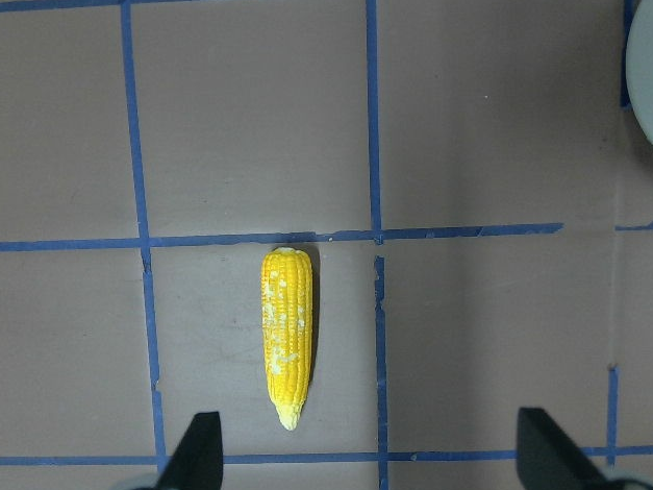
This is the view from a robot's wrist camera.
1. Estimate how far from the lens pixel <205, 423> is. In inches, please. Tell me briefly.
The distance between the lens and pixel <205, 423> is 5.3 in.
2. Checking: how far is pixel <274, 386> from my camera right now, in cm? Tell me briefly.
Looking through the camera, pixel <274, 386> is about 46.6 cm away.
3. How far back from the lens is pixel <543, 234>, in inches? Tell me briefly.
From where the picture was taken, pixel <543, 234> is about 19.0 in away.
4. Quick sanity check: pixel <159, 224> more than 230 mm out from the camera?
Yes
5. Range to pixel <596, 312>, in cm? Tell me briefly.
Looking through the camera, pixel <596, 312> is about 49.0 cm away.
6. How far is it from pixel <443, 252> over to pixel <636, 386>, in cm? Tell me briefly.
Pixel <443, 252> and pixel <636, 386> are 24.6 cm apart.
